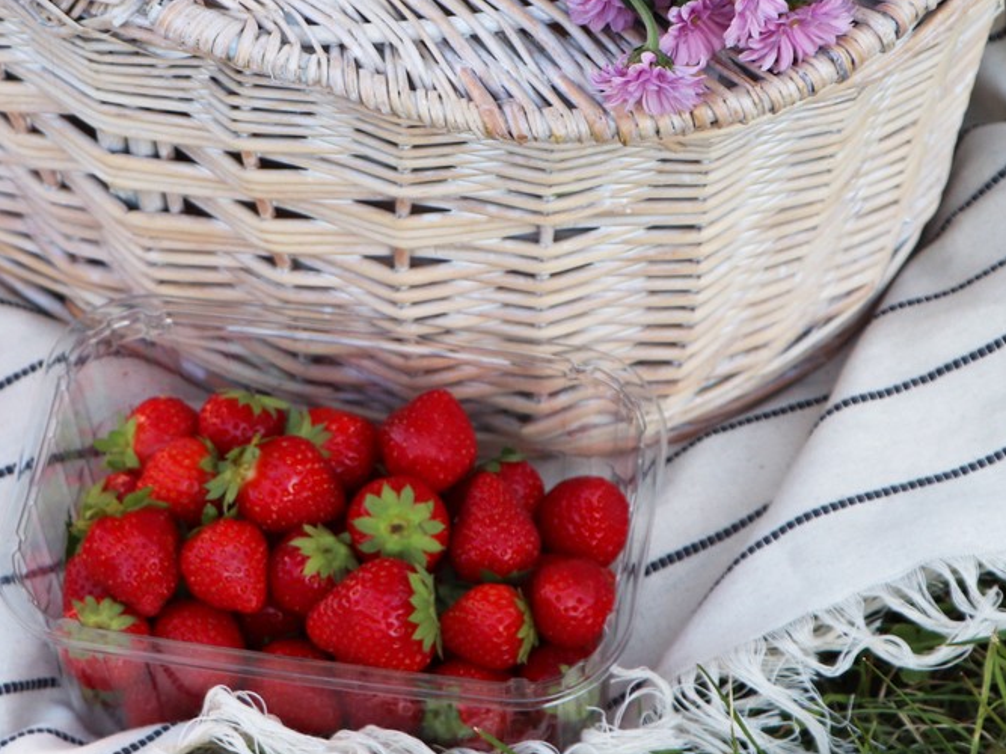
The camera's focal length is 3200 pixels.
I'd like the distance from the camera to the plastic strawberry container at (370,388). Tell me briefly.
Maybe 90.5 cm.
